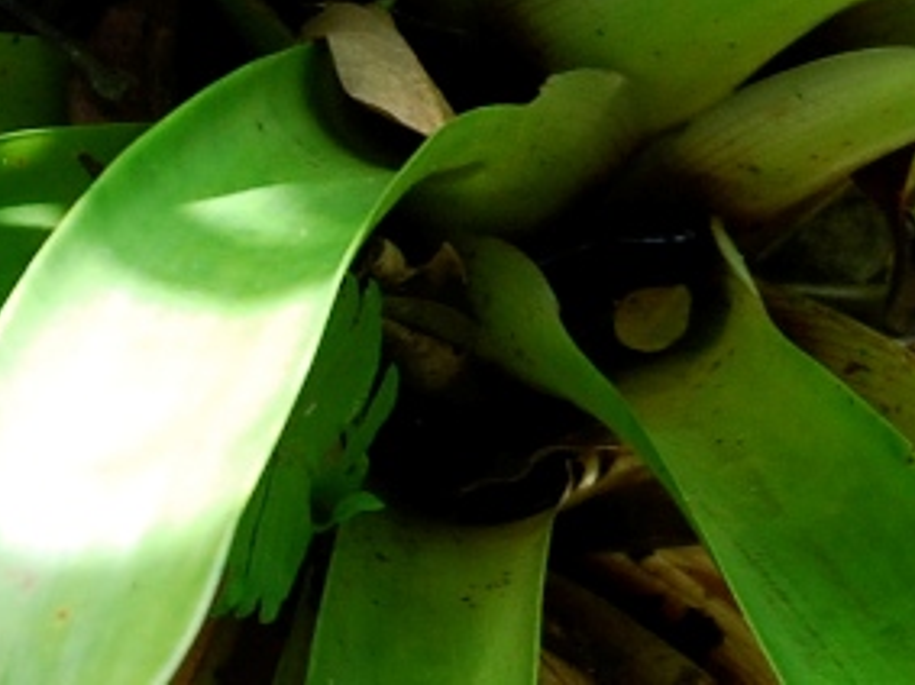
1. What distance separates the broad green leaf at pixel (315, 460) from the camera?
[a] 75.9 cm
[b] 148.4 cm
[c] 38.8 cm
[a]
